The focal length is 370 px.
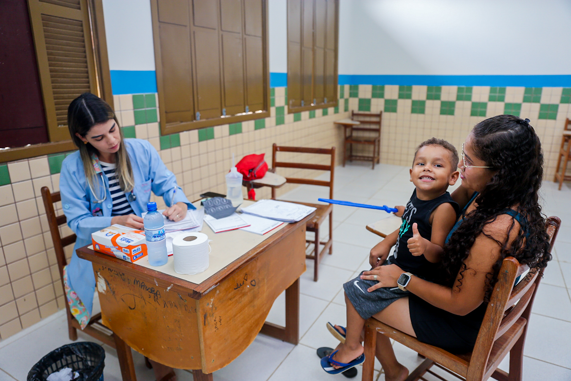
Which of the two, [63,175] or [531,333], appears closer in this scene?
[63,175]

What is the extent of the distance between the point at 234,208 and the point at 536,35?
5174 mm

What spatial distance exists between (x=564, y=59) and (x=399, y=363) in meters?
5.10

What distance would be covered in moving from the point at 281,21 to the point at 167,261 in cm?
344

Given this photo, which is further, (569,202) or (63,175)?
(569,202)

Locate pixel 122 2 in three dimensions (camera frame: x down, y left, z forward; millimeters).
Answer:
(-1216, 1055, 2373)

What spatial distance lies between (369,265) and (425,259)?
156 cm

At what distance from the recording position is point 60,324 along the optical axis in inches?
86.7

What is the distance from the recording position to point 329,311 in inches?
89.9

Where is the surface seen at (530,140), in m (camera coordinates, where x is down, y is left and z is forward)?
(-0.14, -0.70, 1.04)

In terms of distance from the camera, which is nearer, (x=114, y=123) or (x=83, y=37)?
(x=114, y=123)

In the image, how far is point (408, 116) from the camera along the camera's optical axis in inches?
232

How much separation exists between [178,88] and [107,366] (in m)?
1.99

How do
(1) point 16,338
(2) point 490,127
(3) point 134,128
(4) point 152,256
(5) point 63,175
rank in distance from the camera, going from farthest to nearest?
(3) point 134,128 → (1) point 16,338 → (5) point 63,175 → (4) point 152,256 → (2) point 490,127

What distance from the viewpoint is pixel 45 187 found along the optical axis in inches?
67.7

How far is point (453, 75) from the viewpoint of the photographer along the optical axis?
5.45 m

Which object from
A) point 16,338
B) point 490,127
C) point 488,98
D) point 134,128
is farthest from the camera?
point 488,98

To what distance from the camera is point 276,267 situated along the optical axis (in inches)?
64.5

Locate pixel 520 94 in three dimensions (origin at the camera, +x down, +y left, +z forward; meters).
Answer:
(-1.34, -3.28, 5.11)

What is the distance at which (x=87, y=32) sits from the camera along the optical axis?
7.21 ft

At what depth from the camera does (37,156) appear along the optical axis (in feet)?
6.70

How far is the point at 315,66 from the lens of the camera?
494 centimetres

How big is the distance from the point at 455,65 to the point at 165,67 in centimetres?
440
